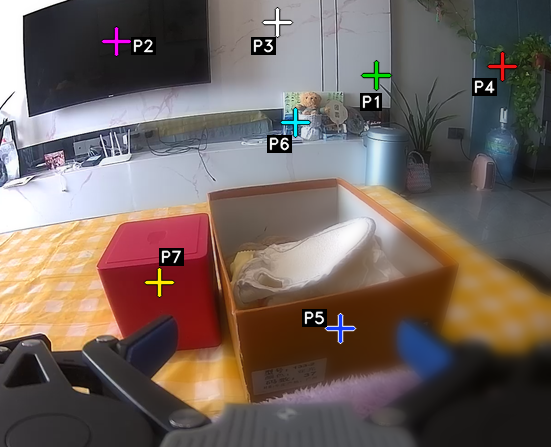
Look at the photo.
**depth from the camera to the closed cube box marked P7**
Looks like 1.1 ft.

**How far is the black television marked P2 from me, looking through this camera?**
Roughly 5.4 ft.

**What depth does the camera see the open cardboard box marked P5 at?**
Looks like 0.9 ft.

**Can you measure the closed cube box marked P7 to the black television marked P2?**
That's roughly 6.3 ft.

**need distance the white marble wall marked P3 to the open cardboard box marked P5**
6.7 ft

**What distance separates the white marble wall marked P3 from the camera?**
6.0 ft or so.

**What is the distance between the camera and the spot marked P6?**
I'd estimate 6.8 ft.

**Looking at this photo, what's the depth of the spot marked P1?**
Looks like 6.8 ft.

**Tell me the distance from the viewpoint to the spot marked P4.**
Estimated at 6.8 ft.

